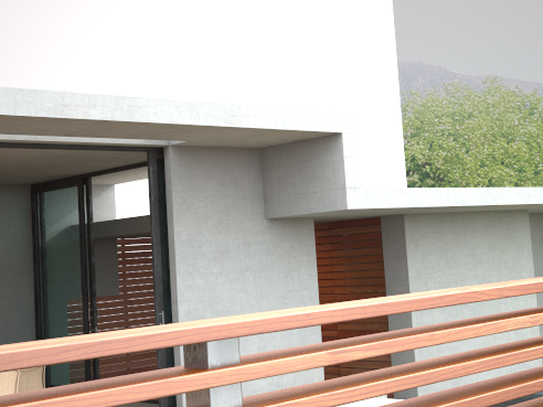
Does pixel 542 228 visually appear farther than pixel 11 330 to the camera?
Yes

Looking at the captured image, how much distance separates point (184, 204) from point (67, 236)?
384cm

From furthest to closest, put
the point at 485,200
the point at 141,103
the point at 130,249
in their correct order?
the point at 130,249 > the point at 485,200 > the point at 141,103

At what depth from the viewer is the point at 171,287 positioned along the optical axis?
464 inches

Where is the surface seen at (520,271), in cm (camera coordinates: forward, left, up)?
(1636, -422, -117)

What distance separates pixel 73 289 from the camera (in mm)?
14991

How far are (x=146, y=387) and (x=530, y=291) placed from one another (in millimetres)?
1222

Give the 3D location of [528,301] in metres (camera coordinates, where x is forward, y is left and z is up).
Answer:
(16.44, -4.37, -1.68)

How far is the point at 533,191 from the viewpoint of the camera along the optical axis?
14.2 meters

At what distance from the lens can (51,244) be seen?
15.5m

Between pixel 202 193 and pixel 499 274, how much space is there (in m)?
6.16

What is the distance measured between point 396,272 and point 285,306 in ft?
8.25

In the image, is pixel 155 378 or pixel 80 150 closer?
pixel 155 378

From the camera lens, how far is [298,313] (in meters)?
2.02

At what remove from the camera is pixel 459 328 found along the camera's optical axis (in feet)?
7.77

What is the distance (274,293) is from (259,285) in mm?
266

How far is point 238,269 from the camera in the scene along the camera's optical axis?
12.3 meters

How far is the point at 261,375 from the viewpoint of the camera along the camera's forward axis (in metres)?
1.95

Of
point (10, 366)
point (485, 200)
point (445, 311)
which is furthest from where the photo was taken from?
point (445, 311)

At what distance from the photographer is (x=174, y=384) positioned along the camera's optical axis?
1813 millimetres

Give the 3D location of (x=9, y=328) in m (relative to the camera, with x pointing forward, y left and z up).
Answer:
(15.51, 3.99, -1.89)

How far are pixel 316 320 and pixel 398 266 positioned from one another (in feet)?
41.7
